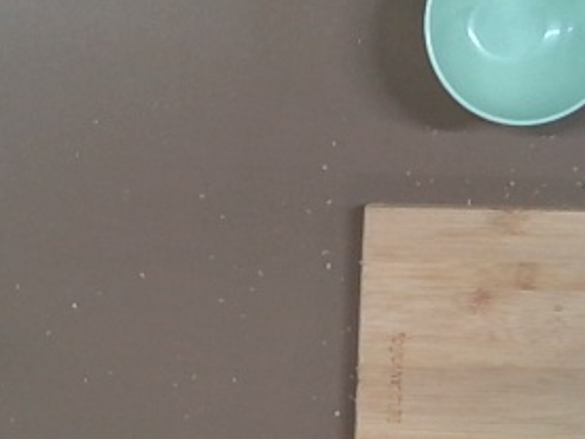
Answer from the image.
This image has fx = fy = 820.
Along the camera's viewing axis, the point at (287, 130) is 55.3 cm out.
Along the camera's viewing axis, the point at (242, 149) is 55.7 cm out.
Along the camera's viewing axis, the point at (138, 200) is 56.7 cm out.
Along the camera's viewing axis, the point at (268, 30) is 54.3 cm out.
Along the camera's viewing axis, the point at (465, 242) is 54.9 cm out.
